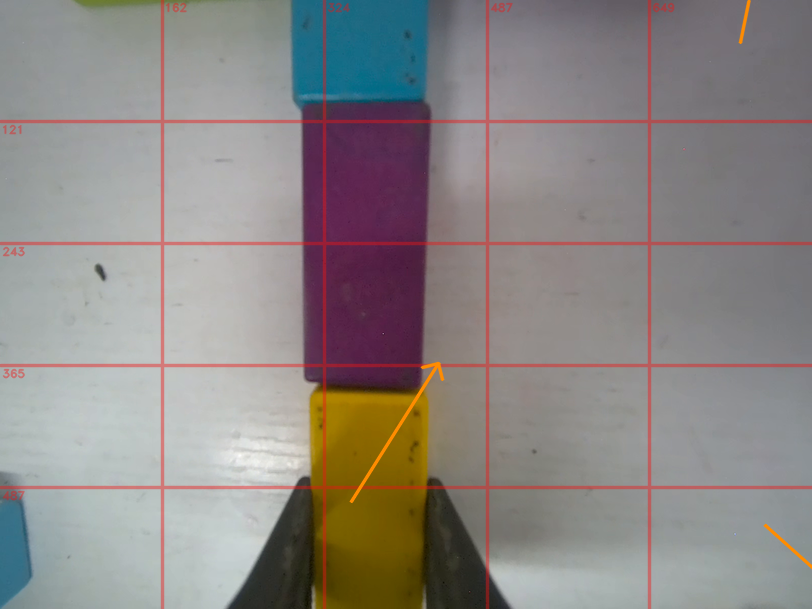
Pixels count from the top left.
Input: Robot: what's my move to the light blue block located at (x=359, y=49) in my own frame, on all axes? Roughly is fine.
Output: It's 0cm left, 10cm up and 2cm forward.
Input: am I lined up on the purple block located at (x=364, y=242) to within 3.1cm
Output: no
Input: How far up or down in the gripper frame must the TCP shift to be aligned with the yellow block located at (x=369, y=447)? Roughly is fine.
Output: Move 2cm up.
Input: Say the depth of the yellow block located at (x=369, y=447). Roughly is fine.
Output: 8cm from the camera.
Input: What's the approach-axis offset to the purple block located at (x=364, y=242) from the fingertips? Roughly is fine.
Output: The purple block located at (x=364, y=242): 1cm.
